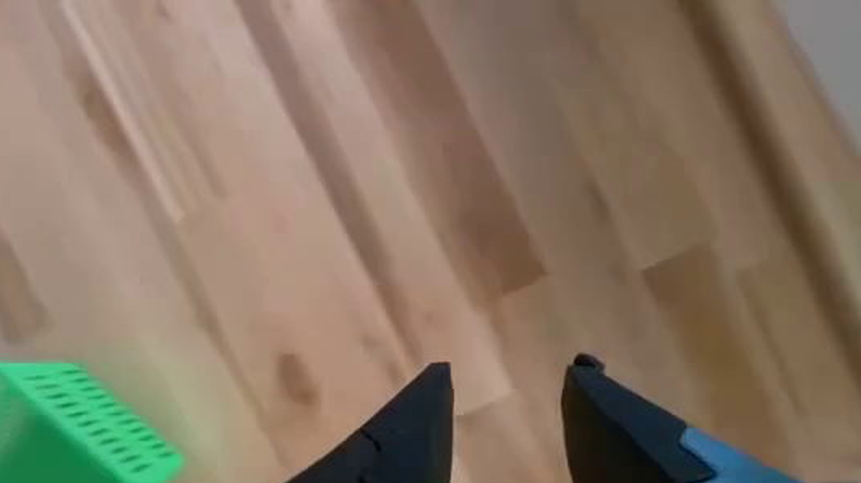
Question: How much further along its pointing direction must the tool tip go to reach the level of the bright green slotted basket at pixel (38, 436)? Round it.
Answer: 15 cm

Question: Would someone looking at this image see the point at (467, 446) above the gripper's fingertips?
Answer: No

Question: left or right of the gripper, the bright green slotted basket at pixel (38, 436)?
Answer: Left

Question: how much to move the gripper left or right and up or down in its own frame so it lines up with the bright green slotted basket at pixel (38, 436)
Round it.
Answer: Left: 25 cm; down: 12 cm

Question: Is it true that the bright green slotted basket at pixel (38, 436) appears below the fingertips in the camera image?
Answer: Yes

